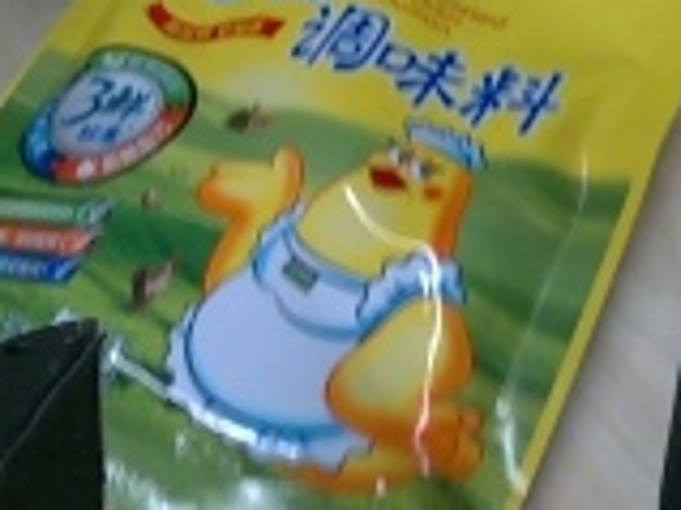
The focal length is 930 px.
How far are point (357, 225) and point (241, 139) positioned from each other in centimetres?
3.4

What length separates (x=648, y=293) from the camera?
0.617 ft

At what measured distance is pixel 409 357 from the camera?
167 mm

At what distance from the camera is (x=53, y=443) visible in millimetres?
81

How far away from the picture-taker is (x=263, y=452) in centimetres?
16.3

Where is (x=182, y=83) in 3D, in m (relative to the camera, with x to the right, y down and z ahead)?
(-0.036, -0.038, 0.212)

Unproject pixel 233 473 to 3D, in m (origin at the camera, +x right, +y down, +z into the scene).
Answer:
(-0.019, 0.039, 0.163)

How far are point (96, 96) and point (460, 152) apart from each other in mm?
85

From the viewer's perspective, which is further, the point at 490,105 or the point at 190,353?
the point at 490,105

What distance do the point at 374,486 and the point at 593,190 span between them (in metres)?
0.073

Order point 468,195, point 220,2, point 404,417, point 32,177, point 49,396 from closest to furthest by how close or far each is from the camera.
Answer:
1. point 49,396
2. point 404,417
3. point 468,195
4. point 32,177
5. point 220,2

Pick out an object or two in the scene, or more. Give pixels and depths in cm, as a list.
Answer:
- pouch (331,203): 18.3 cm

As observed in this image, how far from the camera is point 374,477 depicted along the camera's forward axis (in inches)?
6.27

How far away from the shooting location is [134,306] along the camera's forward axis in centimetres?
17.9

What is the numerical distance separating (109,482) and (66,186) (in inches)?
2.61

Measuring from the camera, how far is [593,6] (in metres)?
0.211

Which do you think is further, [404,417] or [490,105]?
[490,105]

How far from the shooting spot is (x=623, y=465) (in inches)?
6.75
